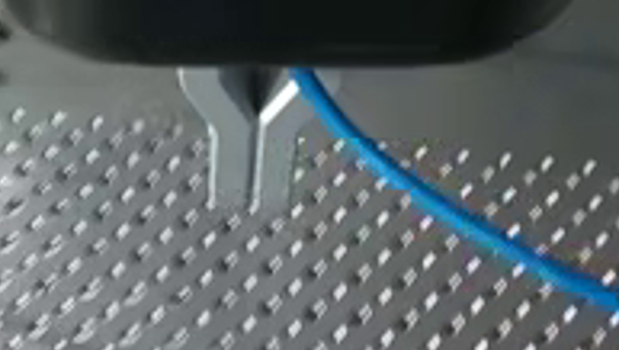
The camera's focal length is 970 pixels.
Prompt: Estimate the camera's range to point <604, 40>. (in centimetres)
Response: It's about 54.0 centimetres away.

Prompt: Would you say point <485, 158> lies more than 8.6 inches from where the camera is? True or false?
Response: true

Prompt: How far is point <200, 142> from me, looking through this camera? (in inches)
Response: The camera is 18.7 inches from point <200, 142>.

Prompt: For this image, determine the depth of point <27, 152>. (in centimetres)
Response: Looks like 45.9 centimetres.

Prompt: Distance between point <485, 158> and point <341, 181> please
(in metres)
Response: It comes to 0.072 metres.

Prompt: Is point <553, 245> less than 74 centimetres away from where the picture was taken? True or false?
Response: true

